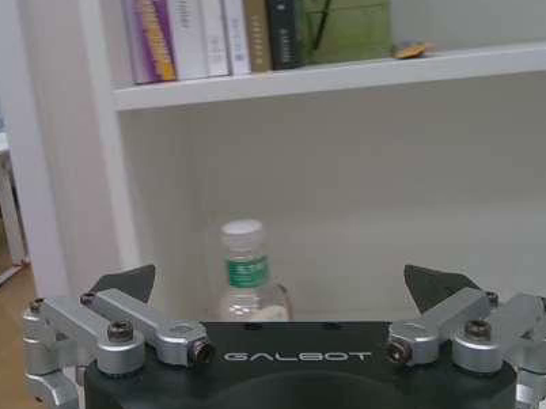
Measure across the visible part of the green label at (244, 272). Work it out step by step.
True span ≈ 3.8 cm
Edge pixels: (229, 274), (268, 271)
Span in the image = √((268 - 229)² + (274 - 271)²) = 39 px
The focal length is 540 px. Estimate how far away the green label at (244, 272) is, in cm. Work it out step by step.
Depth = focal length · true span / span in the image = 540 · 3.8 / 39 = 52.6 cm
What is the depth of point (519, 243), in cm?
69.3
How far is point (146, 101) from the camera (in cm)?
46.5
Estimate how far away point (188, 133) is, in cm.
71.2
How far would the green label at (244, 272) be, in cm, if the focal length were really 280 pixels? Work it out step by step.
Depth = focal length · true span / span in the image = 280 · 3.8 / 39 = 27.3 cm
